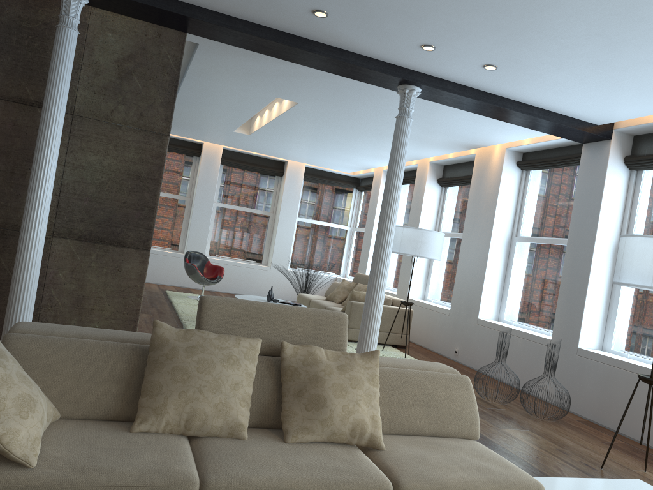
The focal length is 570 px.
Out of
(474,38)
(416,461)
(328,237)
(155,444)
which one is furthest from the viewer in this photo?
(328,237)

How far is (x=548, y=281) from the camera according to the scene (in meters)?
6.96

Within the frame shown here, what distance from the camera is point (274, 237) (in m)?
12.3

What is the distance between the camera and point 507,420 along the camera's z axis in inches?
202

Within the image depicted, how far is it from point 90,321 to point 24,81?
1991 millimetres

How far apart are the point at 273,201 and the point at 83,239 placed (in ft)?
26.0

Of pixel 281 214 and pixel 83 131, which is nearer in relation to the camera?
pixel 83 131

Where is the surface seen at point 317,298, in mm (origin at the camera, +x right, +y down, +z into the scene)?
(-150, 929, 9861)

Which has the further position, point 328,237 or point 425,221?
point 328,237

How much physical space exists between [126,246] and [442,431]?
310 cm

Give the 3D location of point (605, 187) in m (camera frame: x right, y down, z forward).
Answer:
(2.94, -0.60, 5.96)

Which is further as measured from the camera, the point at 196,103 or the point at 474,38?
the point at 196,103

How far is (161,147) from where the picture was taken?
4856 millimetres

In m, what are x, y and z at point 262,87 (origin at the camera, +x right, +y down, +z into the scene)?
(-0.74, -1.83, 6.57)

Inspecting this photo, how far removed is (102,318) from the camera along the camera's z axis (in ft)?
15.6

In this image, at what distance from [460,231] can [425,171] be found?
1286mm

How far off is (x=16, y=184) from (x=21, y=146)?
0.31 metres

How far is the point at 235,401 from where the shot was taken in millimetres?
2480

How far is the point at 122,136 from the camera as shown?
4.75m

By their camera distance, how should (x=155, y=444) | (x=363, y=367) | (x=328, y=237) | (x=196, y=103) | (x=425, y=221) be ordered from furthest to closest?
(x=328, y=237)
(x=425, y=221)
(x=196, y=103)
(x=363, y=367)
(x=155, y=444)

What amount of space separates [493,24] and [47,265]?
3.89 metres

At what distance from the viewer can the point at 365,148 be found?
9.27 m

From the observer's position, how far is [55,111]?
169 inches
